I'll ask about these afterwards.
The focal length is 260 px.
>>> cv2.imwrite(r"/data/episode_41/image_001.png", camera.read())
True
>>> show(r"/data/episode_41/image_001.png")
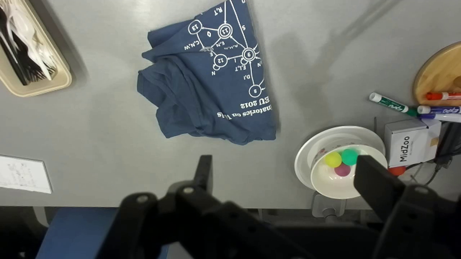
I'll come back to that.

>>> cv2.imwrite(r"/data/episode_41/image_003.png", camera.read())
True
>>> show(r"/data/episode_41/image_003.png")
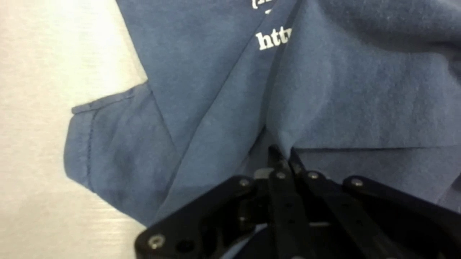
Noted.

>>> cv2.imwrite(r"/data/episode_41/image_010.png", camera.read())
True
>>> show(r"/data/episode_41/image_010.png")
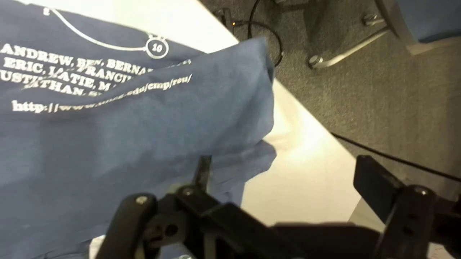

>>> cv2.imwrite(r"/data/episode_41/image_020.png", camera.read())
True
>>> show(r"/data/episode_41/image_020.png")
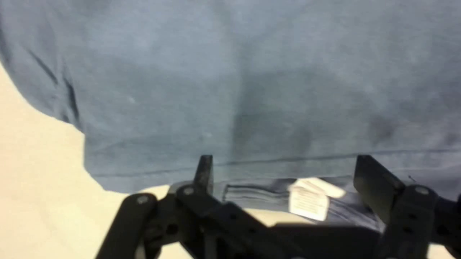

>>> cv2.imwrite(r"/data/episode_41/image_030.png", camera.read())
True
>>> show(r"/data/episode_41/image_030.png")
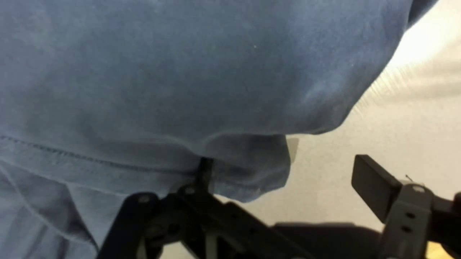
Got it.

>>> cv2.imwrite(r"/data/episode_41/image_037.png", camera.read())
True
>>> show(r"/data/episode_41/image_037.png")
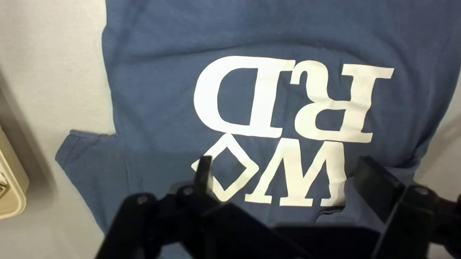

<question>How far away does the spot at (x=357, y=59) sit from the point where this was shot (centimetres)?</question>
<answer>33.6 centimeters</answer>
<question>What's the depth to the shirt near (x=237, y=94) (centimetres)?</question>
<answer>35.1 centimeters</answer>
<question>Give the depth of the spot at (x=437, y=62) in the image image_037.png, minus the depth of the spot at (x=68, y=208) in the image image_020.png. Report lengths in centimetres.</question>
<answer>7.4 centimeters</answer>
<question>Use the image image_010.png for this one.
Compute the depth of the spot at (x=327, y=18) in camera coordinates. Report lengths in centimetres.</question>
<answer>127.0 centimeters</answer>
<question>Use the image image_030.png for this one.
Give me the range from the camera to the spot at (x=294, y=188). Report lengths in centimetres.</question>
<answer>21.2 centimeters</answer>
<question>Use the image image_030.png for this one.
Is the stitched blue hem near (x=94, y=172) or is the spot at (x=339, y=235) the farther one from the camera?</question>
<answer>the stitched blue hem near (x=94, y=172)</answer>
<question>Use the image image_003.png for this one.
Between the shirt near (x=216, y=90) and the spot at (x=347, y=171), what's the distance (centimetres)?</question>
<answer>10.1 centimeters</answer>
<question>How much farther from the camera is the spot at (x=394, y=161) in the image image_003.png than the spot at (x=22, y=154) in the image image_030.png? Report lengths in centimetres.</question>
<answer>4.4 centimeters</answer>
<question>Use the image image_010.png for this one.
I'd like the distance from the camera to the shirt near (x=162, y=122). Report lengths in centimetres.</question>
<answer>37.9 centimeters</answer>
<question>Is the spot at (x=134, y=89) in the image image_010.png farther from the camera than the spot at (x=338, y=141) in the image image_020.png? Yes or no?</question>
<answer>yes</answer>
